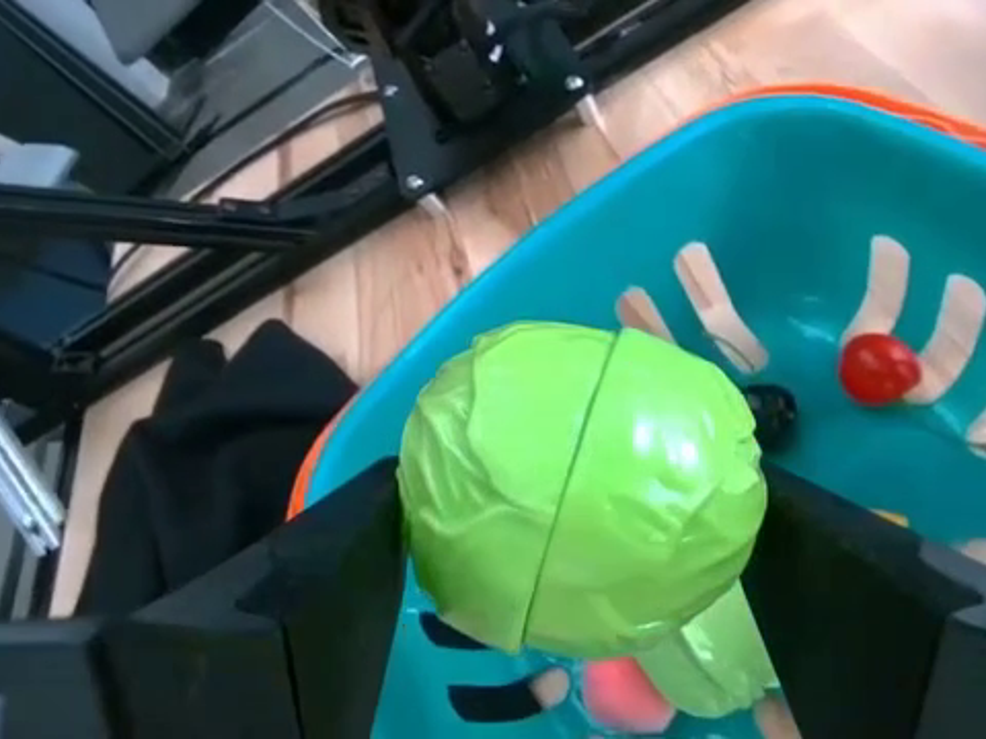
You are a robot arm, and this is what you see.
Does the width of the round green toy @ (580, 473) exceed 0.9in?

Yep.

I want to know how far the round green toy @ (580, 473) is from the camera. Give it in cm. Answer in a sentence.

Along the camera's viewing axis, the round green toy @ (580, 473) is 8.0cm out.

